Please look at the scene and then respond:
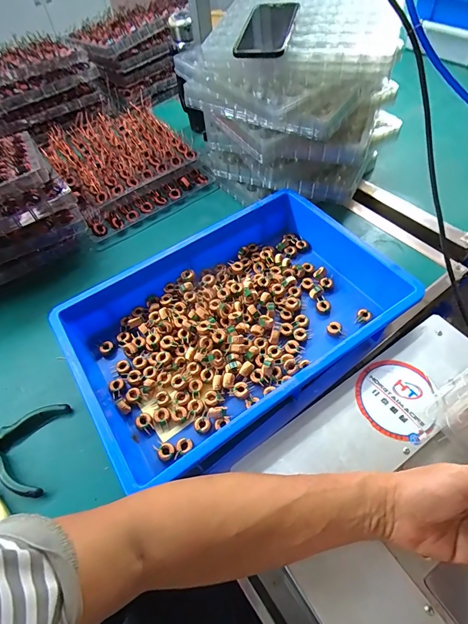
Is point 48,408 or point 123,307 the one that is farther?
point 123,307

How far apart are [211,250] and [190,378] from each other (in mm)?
212

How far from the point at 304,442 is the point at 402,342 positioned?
0.620 ft

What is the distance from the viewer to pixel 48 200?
527 mm

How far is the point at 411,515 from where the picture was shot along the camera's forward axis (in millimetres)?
299

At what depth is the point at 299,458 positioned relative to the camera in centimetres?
38.0

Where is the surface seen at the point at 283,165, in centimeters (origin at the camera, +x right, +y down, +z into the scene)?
(8.9, -26.5, 61.0)

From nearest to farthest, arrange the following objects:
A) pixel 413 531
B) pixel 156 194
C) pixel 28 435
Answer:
pixel 413 531 → pixel 28 435 → pixel 156 194

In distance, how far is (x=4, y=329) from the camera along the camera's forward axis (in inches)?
22.11

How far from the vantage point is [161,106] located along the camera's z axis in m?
0.926

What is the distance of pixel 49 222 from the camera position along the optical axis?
549 mm

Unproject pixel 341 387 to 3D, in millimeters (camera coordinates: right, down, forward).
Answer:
(133, 94, 421)

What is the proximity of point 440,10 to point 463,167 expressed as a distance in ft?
1.814

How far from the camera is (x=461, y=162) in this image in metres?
0.684

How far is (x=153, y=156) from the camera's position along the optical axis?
69.7 centimetres

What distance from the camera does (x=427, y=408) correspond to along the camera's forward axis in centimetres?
39.6

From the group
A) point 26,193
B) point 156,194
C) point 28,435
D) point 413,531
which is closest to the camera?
point 413,531

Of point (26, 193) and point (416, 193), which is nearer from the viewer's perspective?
point (26, 193)

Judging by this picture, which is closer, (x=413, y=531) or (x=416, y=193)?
(x=413, y=531)

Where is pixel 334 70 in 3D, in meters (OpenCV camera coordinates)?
(0.149, -0.357, 0.500)

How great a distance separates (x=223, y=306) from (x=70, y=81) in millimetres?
667

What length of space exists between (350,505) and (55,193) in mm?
576

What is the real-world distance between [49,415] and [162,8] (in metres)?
0.875
